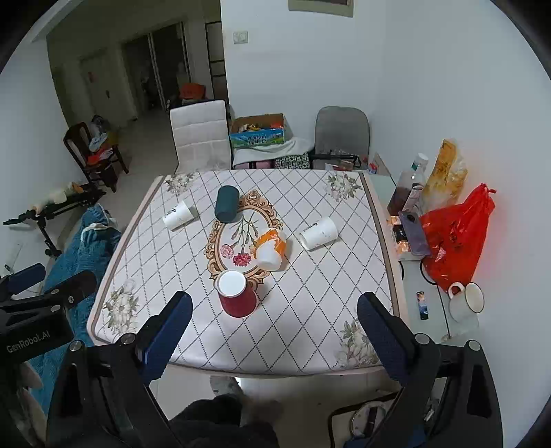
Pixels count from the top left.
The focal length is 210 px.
Estimate the camera's range to the spot at pixel (245, 348). Round it. -> Around 42 cm
Can you tell how far the patterned table near (310, 327) is from the camera? Round it. -> Around 45 cm
distance from camera to the red cup near (237, 293)? Round it. -> Around 39 cm
